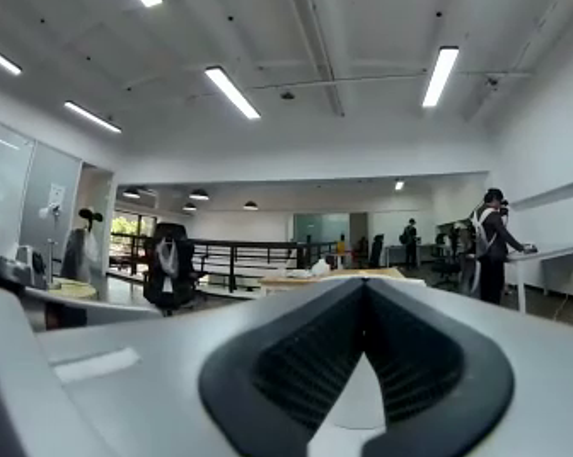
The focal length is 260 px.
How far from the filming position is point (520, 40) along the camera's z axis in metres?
1.492

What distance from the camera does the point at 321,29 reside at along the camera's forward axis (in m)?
2.179

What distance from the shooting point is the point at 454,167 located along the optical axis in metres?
3.483

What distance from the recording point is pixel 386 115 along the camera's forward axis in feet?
12.599

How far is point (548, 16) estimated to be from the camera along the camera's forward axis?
3.149 ft

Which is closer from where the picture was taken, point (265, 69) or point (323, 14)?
point (323, 14)

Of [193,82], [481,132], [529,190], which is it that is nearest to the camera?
[529,190]

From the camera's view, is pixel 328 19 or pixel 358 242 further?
pixel 358 242

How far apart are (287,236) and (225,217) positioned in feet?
4.954

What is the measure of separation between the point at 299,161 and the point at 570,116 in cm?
392.6

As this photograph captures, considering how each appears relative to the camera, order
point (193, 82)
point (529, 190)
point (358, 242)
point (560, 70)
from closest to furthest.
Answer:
1. point (560, 70)
2. point (529, 190)
3. point (193, 82)
4. point (358, 242)

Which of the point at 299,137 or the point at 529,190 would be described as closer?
the point at 529,190

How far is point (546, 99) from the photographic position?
1.649m

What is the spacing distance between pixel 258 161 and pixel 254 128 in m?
0.631

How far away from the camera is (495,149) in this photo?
312.1cm

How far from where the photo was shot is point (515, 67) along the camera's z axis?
1742mm

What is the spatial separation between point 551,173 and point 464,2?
7.332 ft

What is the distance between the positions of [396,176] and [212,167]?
331.4 centimetres

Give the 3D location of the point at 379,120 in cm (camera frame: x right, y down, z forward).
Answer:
(152.9, -181.5, 388.0)

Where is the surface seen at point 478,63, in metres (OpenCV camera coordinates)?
(2.321, -1.984, 2.126)

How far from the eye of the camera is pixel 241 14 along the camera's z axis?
2342mm

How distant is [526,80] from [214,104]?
17.241 ft

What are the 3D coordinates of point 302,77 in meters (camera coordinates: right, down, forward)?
(0.140, -2.210, 3.415)
